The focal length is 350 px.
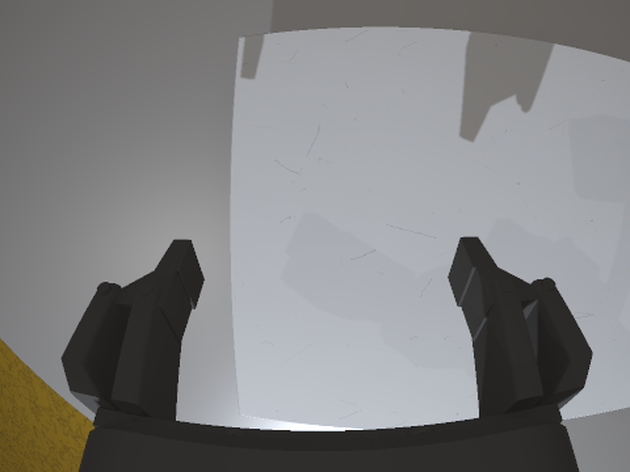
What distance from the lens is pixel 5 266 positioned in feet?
0.873

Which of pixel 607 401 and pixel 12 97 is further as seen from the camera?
pixel 12 97

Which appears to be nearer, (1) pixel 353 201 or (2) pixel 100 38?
(1) pixel 353 201

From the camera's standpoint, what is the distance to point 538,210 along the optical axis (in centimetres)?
13.6

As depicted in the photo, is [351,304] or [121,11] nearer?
[351,304]

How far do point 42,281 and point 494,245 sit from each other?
0.352 metres

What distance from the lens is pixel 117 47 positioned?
0.734 feet

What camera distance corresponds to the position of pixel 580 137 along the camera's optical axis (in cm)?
12.9

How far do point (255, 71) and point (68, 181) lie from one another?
198 mm

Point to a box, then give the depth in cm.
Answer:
(424, 173), 14.5 cm

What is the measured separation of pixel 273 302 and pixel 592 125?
18.0cm

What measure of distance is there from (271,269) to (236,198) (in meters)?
0.037

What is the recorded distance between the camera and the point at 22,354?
0.891 feet

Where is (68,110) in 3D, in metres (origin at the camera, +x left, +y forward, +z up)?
(0.212, 0.236, 0.107)

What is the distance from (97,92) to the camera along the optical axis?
9.02 inches

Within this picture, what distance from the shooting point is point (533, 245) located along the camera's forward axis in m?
0.138

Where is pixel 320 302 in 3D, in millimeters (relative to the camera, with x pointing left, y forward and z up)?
(-3, 157, -30)

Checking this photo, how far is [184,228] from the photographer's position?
0.724 ft
